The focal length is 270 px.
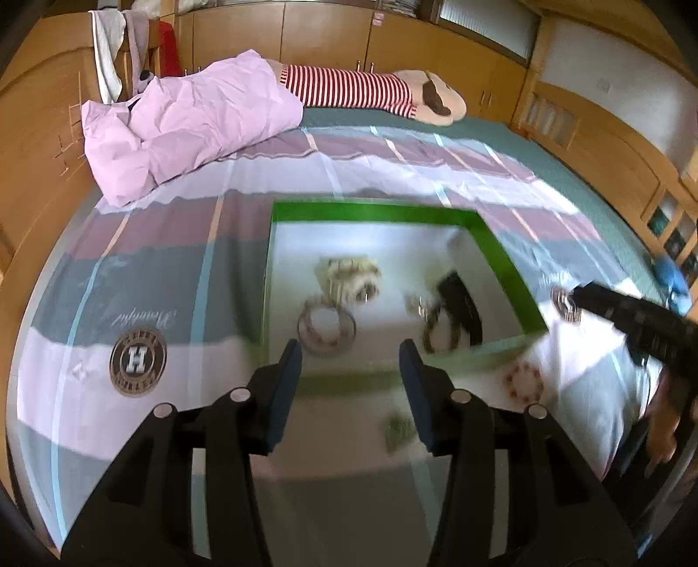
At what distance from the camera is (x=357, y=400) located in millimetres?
232

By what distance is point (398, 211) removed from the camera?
0.33 m

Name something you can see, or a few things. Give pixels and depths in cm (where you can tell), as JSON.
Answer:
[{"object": "striped bedspread", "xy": [175, 271], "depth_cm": 29.9}, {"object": "red-beaded bracelet", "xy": [524, 382]}, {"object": "dark bracelet ring", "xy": [326, 325]}]

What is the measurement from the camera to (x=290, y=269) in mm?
325

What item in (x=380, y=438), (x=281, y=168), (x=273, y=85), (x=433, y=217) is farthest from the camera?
(x=273, y=85)

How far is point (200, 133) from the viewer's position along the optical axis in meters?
0.42

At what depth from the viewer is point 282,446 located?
194 millimetres

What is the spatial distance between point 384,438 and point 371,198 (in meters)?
0.37

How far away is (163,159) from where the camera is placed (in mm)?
378

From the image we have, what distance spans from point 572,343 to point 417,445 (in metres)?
0.30

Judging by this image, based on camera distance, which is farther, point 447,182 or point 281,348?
point 447,182

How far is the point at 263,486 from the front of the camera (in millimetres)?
166

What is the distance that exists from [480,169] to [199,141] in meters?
0.71

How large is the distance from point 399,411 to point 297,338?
125 millimetres

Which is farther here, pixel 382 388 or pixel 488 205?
pixel 488 205

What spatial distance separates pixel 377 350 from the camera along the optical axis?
0.885 ft

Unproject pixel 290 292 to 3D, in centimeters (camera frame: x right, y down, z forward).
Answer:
(-6.7, 1.7, 30.2)

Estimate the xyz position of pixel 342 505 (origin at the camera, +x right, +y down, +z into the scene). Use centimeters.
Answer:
(-0.6, 19.1, 16.4)
